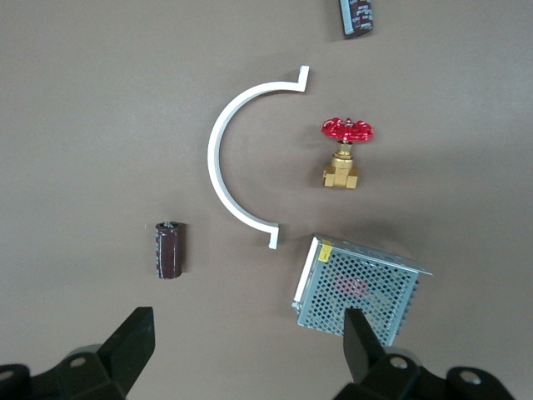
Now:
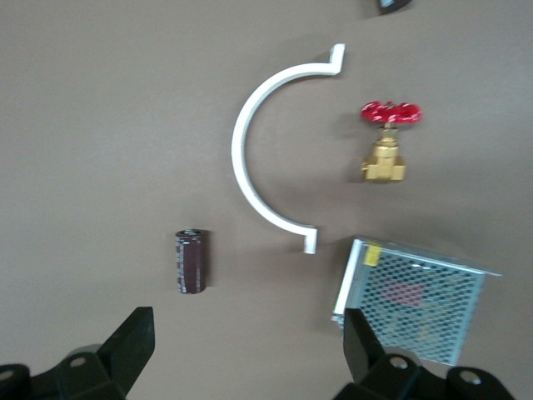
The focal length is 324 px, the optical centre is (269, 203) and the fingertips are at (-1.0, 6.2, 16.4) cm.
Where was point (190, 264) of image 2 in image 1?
[168, 253]
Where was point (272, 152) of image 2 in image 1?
[244, 156]
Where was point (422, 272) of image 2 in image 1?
[367, 269]
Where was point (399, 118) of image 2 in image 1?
[352, 136]
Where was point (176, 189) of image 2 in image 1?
[157, 185]
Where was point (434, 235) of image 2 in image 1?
[382, 236]
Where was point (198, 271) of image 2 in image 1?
[175, 259]
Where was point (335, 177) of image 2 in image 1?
[298, 181]
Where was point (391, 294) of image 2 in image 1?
[340, 286]
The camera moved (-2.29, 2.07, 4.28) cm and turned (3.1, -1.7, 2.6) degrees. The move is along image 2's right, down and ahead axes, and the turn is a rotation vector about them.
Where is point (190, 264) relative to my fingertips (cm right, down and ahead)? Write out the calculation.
In image 1: (168, 253)
Lens distortion: small
With the camera's turn undone = (168, 253) rotated by (-3.1, 1.7, -2.6) degrees = (180, 275)
Disparity in y = 275 − 264 = 11 px
Pixels from centre = 275 − 203 = 72 px
Depth = (focal length × move down − pixels from centre × move ahead) / disparity = (324 × 2.07 − 72 × 4.28) / 11 = (670.68 − 308.16) / 11 = 362.52 / 11 = 33.0 cm
Right of the camera = (x − centre x) × depth / focal length = (190 − 269) × 33.0 / 324 = -8.0 cm
Down from the camera = (y − centre y) × depth / focal length = (264 − 203) × 33.0 / 324 = 6.2 cm
From the fingertips = (right, down, depth) − fingertips = (-8.0, 6.2, 33.0) − (-1.0, 6.2, 16.4) = (-7.0, 0.0, 16.6) cm
Would closing now pinch that exact spot? no
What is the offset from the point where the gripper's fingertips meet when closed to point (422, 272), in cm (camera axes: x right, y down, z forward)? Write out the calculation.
In image 1: (367, 269)
Lens distortion: small
With the camera's turn undone = (367, 269) rotated by (-3.1, 1.7, -2.6) degrees = (382, 283)
Disparity in x = 382 − 422 = -40 px
Pixels from centre = 382 − 269 = 113 px
Depth = (focal length × move right − pixels from centre × move ahead) / disparity = (324 × (-2.29) − 113 × 4.28) / (-40) = (-741.96 − 483.64) / (-40) = -1225.6 / (-40) = 30.6 cm
Right of the camera ≈ 14.6 cm
Down from the camera ≈ 6.7 cm
From the fingertips = (right, down, depth) − fingertips = (14.6, 6.7, 30.6) − (-1.0, 6.2, 16.4) = (15.6, 0.5, 14.2) cm
Would closing now pinch that exact spot? no
